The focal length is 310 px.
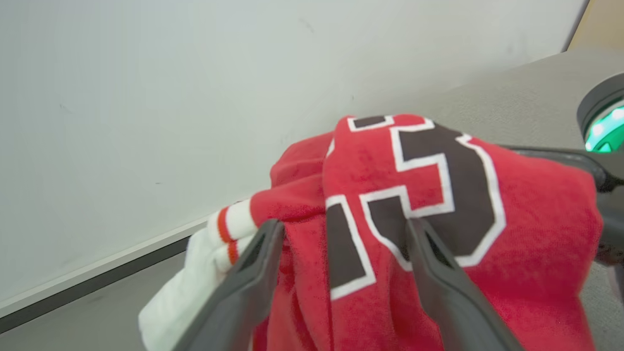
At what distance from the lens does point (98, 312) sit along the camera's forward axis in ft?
2.095

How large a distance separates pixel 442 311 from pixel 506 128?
53.2 centimetres

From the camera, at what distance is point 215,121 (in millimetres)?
635

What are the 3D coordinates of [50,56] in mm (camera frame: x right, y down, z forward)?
(-357, -163, 453)

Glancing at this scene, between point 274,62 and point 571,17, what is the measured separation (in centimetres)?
141.1

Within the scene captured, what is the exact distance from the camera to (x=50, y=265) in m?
0.588

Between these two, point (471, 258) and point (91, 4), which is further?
point (91, 4)

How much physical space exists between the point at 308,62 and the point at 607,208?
0.650 m

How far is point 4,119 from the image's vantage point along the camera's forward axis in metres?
0.455

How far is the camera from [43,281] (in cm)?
59.6

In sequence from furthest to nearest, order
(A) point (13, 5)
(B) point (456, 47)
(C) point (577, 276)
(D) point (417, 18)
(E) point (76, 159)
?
(B) point (456, 47) → (D) point (417, 18) → (E) point (76, 159) → (A) point (13, 5) → (C) point (577, 276)

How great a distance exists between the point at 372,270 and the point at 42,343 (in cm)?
78.0

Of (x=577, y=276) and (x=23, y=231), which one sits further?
(x=23, y=231)

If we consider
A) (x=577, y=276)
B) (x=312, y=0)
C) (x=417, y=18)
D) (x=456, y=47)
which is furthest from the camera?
(x=456, y=47)

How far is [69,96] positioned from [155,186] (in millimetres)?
207

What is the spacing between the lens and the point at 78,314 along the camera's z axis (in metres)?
0.635

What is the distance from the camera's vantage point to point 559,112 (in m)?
0.537

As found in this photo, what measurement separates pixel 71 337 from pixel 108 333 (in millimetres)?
68

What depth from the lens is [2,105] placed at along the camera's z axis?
44.7 centimetres

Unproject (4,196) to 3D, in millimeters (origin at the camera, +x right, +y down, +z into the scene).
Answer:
(-477, 32, 497)

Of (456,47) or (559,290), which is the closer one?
(559,290)

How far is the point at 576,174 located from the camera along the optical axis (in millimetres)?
94

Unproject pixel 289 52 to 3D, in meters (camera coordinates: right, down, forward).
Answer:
(-0.043, -0.247, 0.648)
